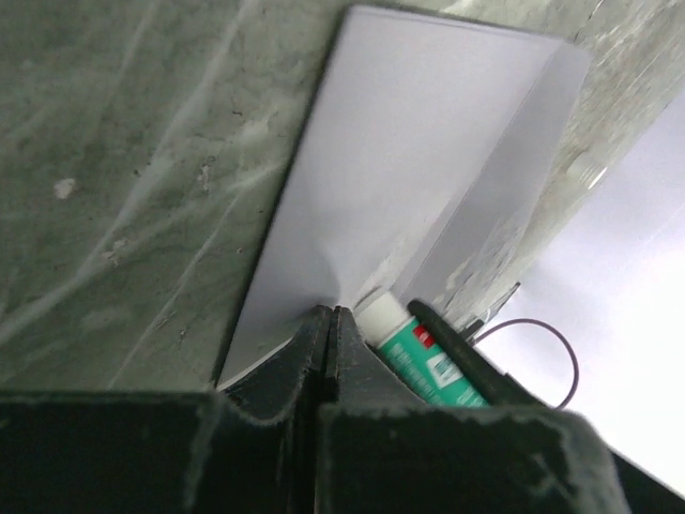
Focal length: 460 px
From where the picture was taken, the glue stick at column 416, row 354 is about 6.6 in away.
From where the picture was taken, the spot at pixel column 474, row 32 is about 4.0 in away.
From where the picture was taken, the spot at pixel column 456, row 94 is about 4.7 in away.
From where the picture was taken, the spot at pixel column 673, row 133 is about 26.1 in away.
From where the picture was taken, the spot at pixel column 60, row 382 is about 3.2 in away.
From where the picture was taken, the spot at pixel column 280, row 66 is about 2.7 in away.
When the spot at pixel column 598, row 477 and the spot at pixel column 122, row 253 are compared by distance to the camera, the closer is the spot at pixel column 598, row 477.
